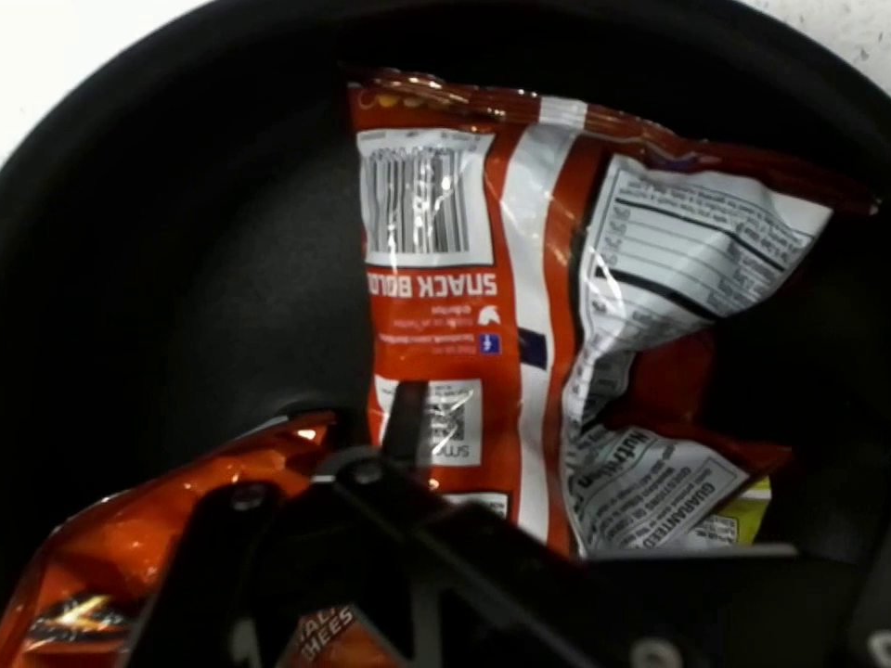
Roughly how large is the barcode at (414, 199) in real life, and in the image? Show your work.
Physical size ≈ 2.5 cm
Edge pixels: (413, 149), (416, 254)
Size in the image = √((416 − 413)² + (254 − 149)²) = 105 px
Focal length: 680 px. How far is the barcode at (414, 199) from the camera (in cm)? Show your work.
Depth = focal length × physical size / size in the image = 680 × 2.5 / 105 = 16.2 cm
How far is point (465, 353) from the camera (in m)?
0.172
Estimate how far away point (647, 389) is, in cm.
17.9
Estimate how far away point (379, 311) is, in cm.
17.7
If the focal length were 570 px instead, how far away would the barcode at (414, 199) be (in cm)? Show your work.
Depth = focal length × physical size / size in the image = 570 × 2.5 / 105 = 13.6 cm
